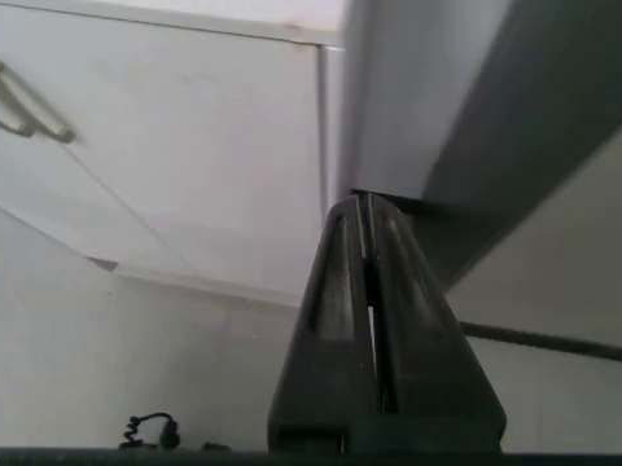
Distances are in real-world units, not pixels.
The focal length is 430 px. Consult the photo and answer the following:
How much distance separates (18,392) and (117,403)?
0.820 feet

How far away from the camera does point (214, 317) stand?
111.5 centimetres

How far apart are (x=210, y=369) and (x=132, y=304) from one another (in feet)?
0.894

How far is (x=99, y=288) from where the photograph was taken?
3.785 feet

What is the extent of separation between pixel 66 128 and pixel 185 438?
82.6cm

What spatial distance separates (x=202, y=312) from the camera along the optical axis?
3.678 feet

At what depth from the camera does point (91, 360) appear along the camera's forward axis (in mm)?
1097

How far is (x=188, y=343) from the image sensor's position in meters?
1.099

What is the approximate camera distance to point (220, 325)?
1.109 meters

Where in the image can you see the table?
(543, 105)

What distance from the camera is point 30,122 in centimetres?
44.9

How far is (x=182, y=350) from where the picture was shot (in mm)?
1094

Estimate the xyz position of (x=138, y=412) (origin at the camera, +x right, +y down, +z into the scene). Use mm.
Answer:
(-419, 436, 1050)

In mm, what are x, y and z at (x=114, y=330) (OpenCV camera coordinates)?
(-504, 252, 1118)

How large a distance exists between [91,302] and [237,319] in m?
0.391

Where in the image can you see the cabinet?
(180, 130)
